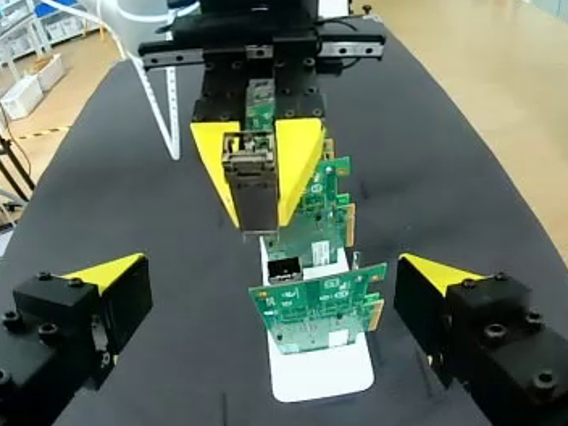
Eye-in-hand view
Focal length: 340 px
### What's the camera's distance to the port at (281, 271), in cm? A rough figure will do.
15

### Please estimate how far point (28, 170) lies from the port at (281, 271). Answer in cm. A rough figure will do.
237

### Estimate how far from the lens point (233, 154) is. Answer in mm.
118

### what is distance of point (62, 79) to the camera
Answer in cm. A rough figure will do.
269

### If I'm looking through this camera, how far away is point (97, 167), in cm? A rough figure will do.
48

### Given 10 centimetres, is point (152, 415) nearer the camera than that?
No

